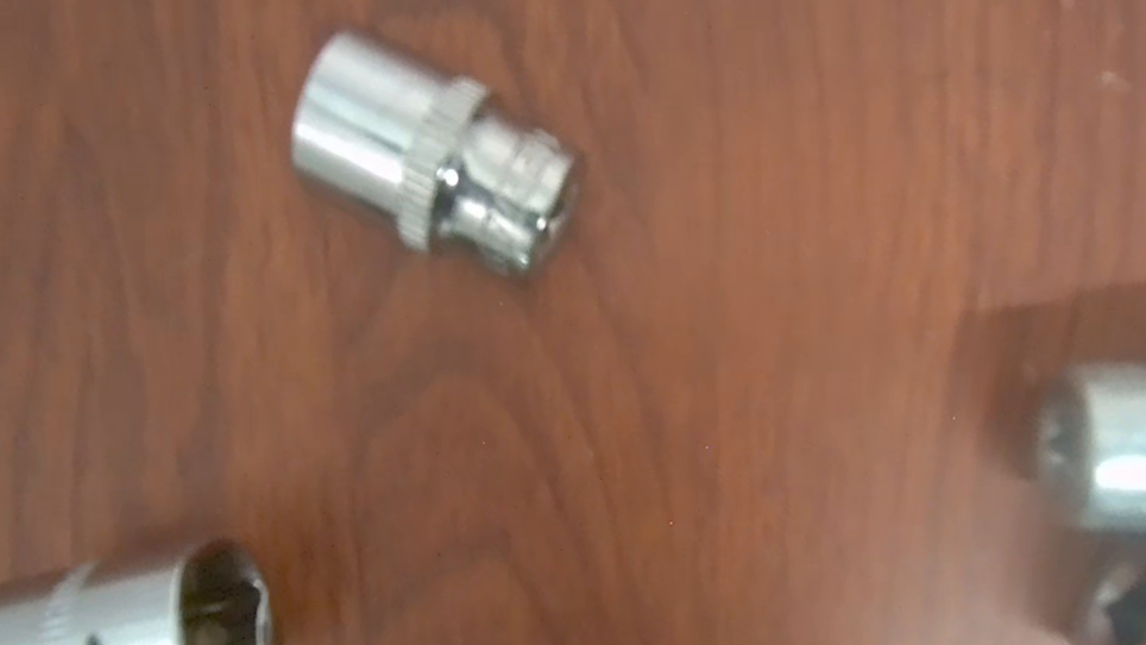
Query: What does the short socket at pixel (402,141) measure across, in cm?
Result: 1.5
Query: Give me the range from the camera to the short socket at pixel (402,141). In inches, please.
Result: 3.0
